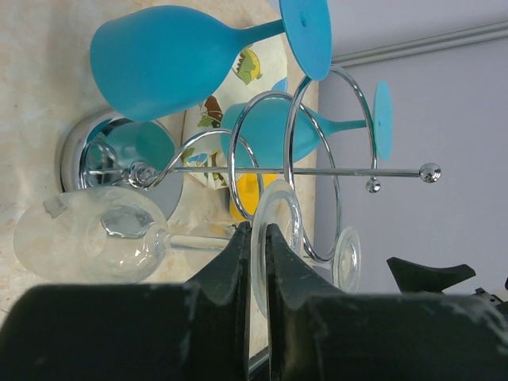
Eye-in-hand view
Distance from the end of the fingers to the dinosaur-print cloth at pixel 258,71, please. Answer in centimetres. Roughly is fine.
41
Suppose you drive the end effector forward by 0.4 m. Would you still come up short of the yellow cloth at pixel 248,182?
no
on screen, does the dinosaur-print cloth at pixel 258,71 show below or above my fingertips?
above
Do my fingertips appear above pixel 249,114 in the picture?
no
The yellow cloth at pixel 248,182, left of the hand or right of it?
left
